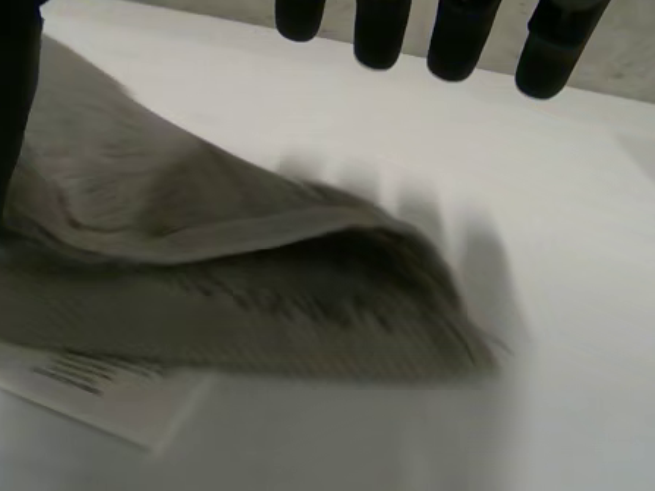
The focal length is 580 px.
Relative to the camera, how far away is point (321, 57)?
18.28 inches

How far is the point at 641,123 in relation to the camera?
468 mm

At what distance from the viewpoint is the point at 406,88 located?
41.3 cm

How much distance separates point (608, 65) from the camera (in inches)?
22.43

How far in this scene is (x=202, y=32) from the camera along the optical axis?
0.476 m

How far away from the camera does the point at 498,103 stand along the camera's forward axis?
0.425 metres

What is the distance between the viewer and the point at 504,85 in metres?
0.504

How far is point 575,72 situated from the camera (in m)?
0.575
